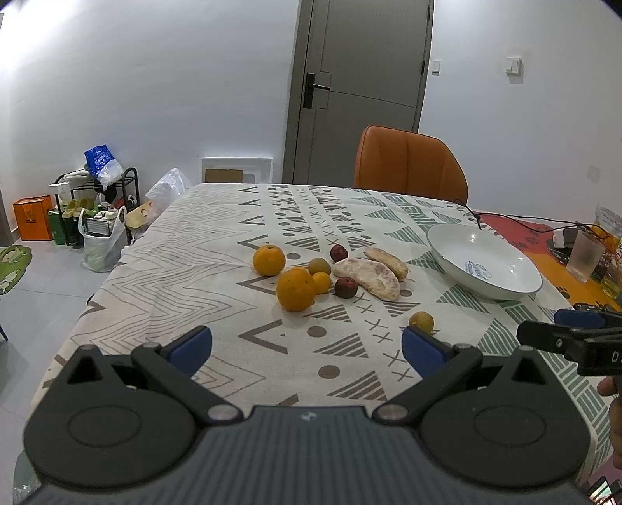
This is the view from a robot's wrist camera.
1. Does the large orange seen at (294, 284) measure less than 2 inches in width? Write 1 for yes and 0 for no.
1
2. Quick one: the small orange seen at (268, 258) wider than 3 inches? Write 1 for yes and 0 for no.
0
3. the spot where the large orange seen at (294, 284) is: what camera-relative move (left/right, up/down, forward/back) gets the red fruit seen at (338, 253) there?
Left 2.0 inches / down 1.3 inches / back 3.8 inches
